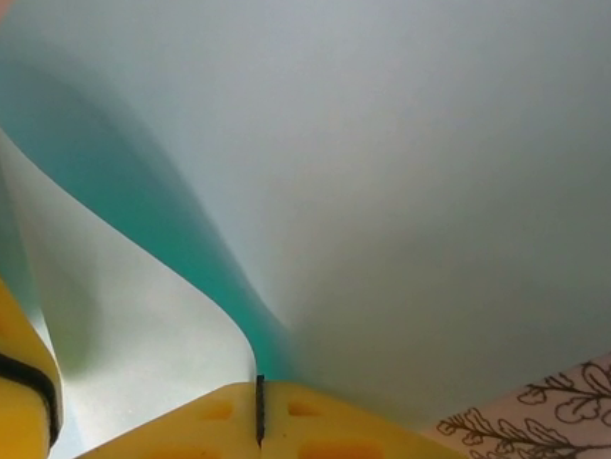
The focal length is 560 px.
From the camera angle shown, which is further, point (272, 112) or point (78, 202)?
point (78, 202)

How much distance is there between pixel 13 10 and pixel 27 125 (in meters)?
0.02

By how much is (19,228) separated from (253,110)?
0.07 m

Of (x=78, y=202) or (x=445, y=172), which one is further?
(x=78, y=202)

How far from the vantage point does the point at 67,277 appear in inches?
4.24

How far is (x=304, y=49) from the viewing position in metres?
0.07

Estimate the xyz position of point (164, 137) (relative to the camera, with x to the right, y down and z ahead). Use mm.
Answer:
(-22, -14, 85)

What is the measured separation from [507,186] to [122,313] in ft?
0.24

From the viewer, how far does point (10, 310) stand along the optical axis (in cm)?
9.1

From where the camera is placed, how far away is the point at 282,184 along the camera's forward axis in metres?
0.08

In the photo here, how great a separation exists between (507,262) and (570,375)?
0.02 m

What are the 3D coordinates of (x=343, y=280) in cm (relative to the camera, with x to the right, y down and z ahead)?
(0.5, 0.7, 8.0)

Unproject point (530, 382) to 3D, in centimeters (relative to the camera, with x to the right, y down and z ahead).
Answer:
(2.8, 1.9, 7.3)

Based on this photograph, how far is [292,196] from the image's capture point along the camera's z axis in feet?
0.26

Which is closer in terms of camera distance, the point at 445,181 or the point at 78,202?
the point at 445,181

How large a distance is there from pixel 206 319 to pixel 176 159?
0.03 m

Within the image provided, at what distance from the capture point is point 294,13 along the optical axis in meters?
0.07

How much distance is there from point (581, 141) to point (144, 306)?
74mm

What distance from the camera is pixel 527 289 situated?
0.07 meters

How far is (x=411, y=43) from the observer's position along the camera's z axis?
0.06 metres

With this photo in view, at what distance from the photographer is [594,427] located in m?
0.07
